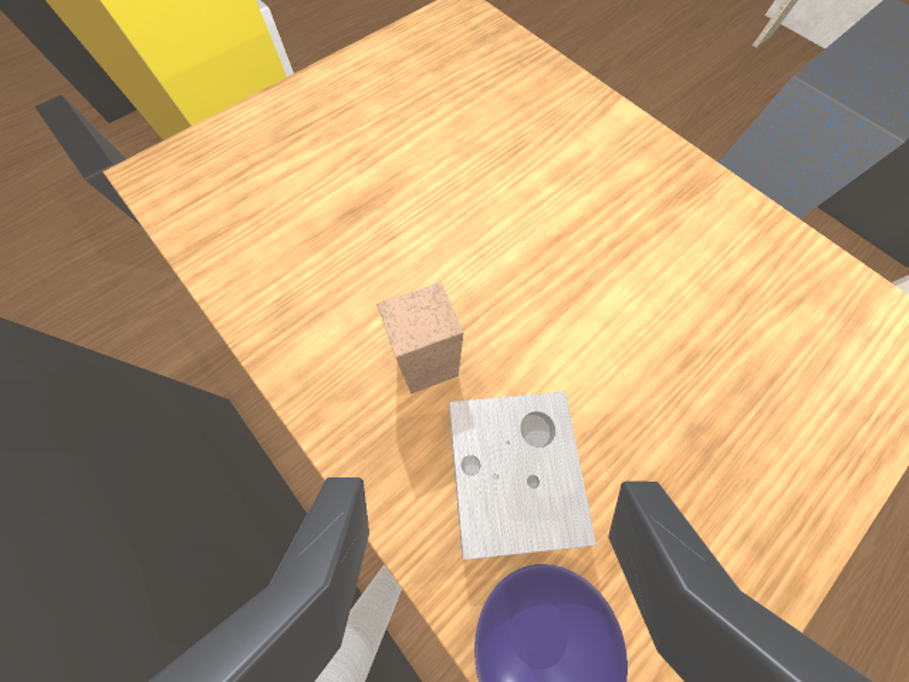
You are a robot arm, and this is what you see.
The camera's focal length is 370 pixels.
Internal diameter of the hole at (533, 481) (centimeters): 1.4
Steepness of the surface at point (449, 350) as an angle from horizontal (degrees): 90
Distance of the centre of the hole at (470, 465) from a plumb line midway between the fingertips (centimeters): 2.6
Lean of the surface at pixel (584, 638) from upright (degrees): 59
